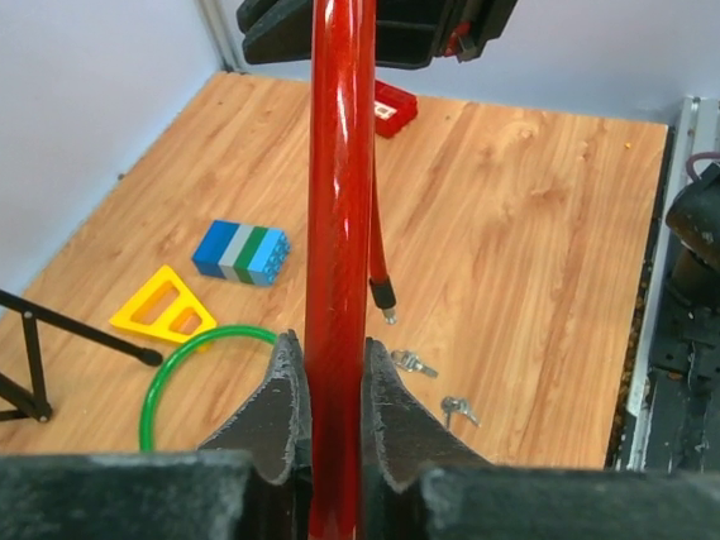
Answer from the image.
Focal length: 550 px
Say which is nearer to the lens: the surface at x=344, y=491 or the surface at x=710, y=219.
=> surface at x=344, y=491
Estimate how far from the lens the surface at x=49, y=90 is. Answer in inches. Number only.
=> 27.3
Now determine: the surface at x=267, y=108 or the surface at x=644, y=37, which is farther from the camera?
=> surface at x=267, y=108
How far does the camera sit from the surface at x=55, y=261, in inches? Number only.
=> 28.4
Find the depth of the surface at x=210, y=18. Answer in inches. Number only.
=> 36.0
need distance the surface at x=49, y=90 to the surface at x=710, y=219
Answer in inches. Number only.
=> 29.5
